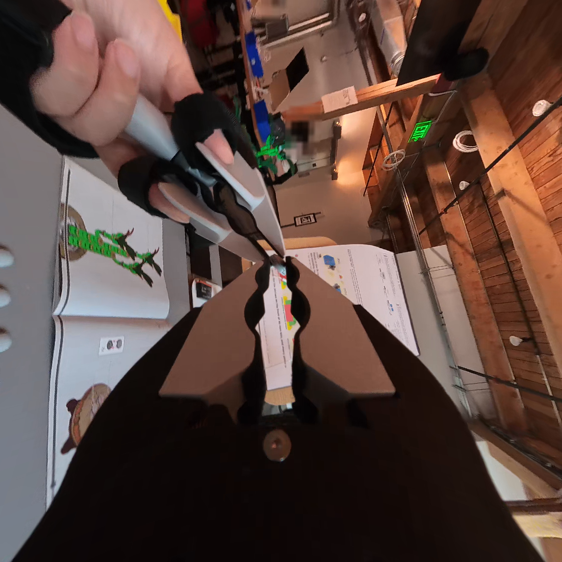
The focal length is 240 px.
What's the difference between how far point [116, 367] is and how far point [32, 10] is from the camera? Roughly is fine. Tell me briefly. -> That's about 22 centimeters.
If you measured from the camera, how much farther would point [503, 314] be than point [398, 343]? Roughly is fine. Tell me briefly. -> Estimated 328 centimeters.
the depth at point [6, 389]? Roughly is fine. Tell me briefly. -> 20 centimeters.
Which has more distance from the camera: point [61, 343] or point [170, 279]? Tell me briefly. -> Point [170, 279], I'd say.
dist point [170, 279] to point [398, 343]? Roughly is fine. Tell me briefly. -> Estimated: 45 centimeters.
